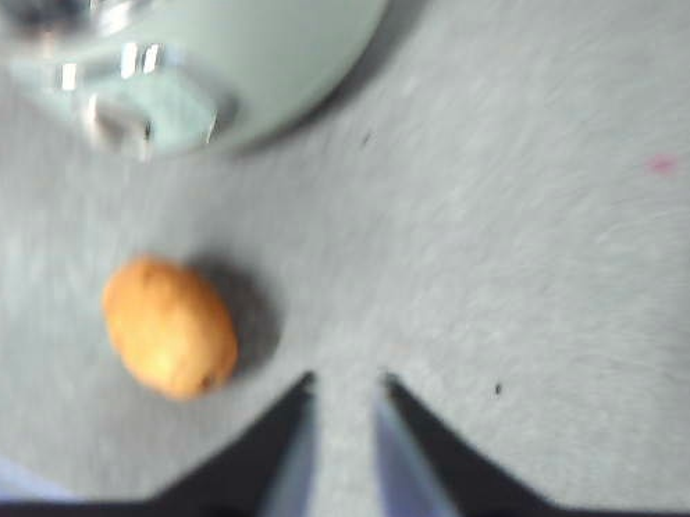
Operator: Checking: how far is pixel (110, 456) from my camera right now? Roughly is fine.
Robot: Estimated at 38 cm.
Operator: Is pixel (292, 50) nearer to the camera than pixel (13, 266), or the other way round?
Robot: Pixel (292, 50) is closer.
Operator: pixel (75, 324) further than 64 cm from cam
Robot: No.
Operator: From this vantage point, how far off is pixel (607, 481)? Roughly is fine.
Robot: That's 27 cm.
Operator: Please verify whether the lens is less than 70 cm from pixel (78, 59).
Robot: Yes.
Operator: From this vantage point, how far off is pixel (120, 423)? Roughly is fine.
Robot: Somewhere near 39 cm.
